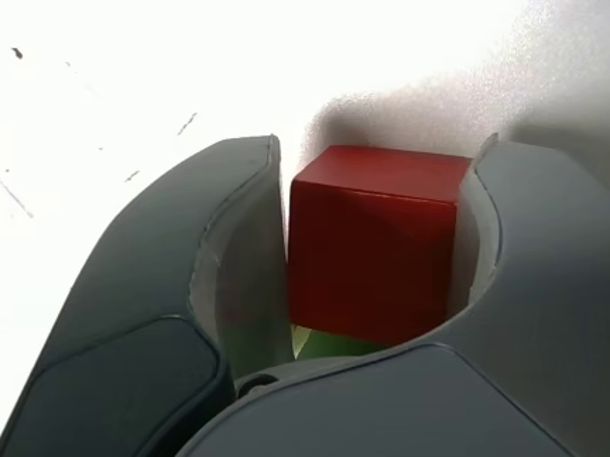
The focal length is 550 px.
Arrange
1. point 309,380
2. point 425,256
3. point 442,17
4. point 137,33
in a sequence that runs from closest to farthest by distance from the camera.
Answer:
point 309,380 → point 425,256 → point 442,17 → point 137,33

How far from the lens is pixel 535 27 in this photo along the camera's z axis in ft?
0.45

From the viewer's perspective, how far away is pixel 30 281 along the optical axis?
227 mm

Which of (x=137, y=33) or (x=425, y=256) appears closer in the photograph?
(x=425, y=256)

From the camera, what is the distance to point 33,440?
62 mm

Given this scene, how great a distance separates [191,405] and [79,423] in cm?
1.3

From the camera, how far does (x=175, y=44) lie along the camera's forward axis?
16.9 cm

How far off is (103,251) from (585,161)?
0.12 m

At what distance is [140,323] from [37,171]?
0.16 m

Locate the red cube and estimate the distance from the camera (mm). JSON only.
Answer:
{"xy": [372, 256], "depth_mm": 126}

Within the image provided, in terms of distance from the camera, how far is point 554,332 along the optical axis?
66 millimetres

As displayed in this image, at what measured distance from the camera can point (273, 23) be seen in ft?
0.52

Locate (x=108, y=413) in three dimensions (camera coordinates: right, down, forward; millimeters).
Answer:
(-23, 21, 64)

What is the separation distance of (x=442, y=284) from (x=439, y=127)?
52mm

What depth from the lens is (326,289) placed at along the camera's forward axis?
0.13m

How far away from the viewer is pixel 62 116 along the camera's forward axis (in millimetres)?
192

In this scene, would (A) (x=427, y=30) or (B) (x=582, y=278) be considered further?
(A) (x=427, y=30)

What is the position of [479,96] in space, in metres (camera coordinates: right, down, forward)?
(0.047, -0.036, 0.149)
